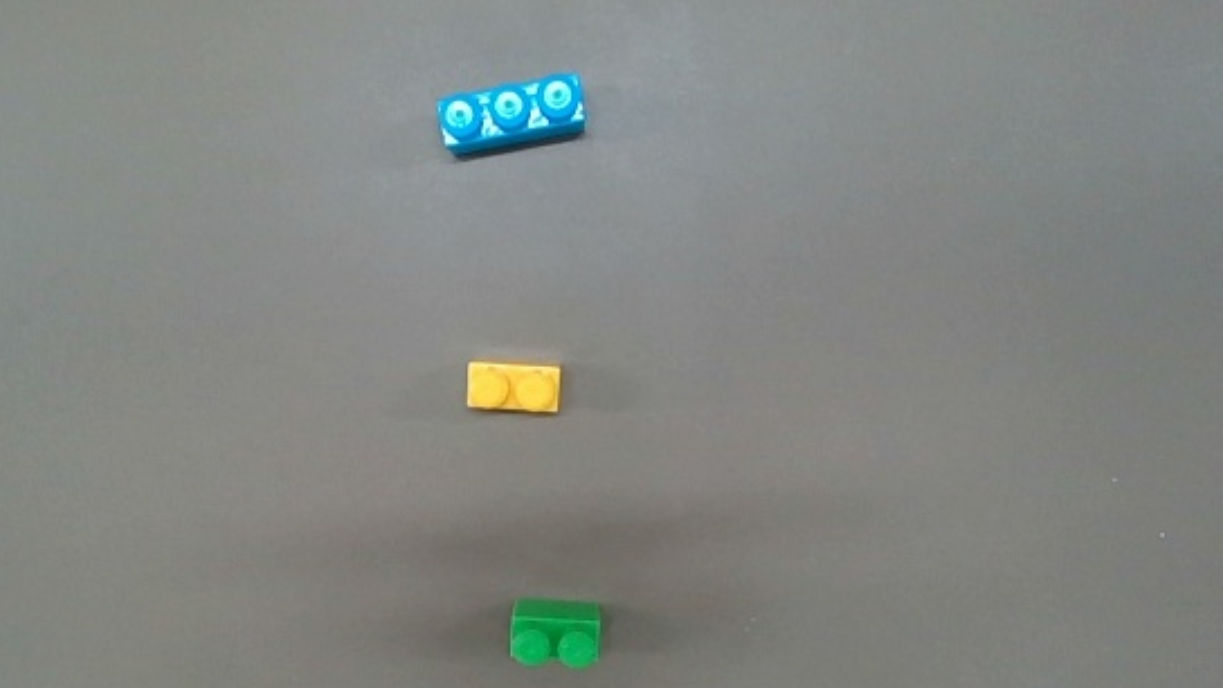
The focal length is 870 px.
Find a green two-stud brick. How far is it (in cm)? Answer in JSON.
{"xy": [549, 626], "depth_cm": 61.8}
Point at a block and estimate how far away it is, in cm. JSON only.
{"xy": [542, 109], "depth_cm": 56.7}
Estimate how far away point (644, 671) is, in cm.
66.0
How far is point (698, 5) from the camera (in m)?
0.588
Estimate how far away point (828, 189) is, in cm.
60.3
